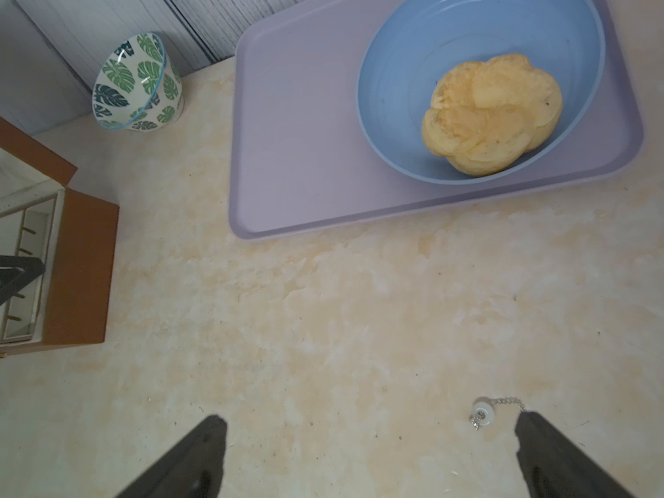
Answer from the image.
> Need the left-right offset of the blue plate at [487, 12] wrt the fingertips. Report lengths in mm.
right: 109
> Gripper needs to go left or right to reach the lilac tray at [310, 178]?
left
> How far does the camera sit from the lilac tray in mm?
317
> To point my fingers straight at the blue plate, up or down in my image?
up
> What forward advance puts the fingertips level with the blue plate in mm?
285
